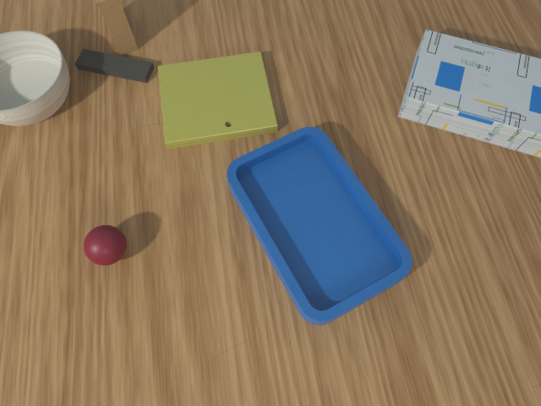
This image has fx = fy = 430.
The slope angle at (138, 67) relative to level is 0°.
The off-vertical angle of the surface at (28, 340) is 90°.
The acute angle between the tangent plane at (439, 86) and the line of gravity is 90°.
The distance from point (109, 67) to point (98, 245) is 7.2 in.
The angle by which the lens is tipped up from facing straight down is 25°.
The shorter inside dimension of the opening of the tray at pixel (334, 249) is 3.0 in.
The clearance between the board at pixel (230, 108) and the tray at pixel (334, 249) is 0.6 in.
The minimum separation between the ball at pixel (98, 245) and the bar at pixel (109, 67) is 5.8 in.
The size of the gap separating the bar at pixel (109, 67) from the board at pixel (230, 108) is 0.3 in.
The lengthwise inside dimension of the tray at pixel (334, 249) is 5.1 in.
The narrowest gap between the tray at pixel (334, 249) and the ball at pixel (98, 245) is 3.4 in.
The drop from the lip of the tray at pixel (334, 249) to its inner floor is 0.4 in.
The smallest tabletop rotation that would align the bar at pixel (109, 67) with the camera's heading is 76°.
